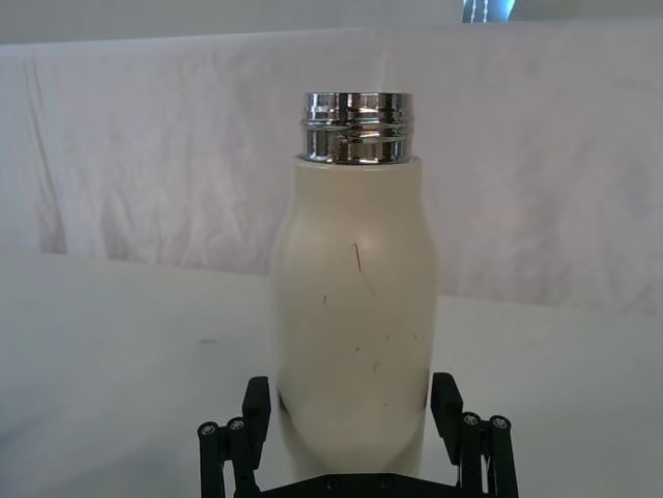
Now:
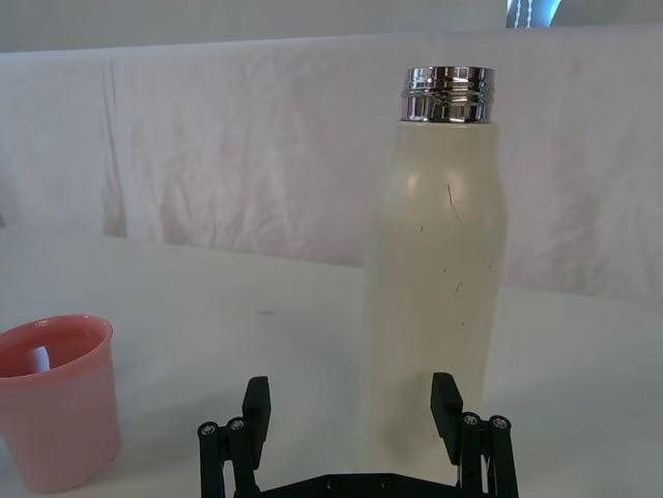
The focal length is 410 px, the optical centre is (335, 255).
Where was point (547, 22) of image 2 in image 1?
[505, 16]
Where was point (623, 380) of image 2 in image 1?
[584, 409]
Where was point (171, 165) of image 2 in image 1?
[109, 174]
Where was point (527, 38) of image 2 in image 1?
[482, 34]
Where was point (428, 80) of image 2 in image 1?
[329, 110]
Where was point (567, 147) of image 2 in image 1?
[525, 151]
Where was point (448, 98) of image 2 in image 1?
[354, 133]
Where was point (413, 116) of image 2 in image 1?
[315, 155]
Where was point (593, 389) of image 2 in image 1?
[552, 423]
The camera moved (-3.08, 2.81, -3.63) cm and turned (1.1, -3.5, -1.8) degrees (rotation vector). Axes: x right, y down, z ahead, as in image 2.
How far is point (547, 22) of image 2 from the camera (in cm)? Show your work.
In image 1: (505, 16)
Lens distortion: small
Corrected for the turn = (505, 16) rotated by (-1.1, 3.5, 1.8) degrees = (541, 26)
Parallax in x = 541 − 547 = -6 px, too small to triangulate
Depth ≈ 64.6 cm
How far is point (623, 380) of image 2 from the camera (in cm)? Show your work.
In image 1: (584, 409)
Lens distortion: small
Corrected for the turn = (584, 409) rotated by (-1.1, 3.5, 1.8) degrees = (616, 433)
Parallax in y = 433 − 380 = 53 px
Pixels from centre = 433 − 255 = 178 px
Depth = (focal length × move down − pixels from centre × move ahead) / parallax = (410 × 2.81 − 178 × (-3.63)) / 53 = (1152.1 − (-646.14)) / 53 = 1798.24 / 53 = 33.9 cm
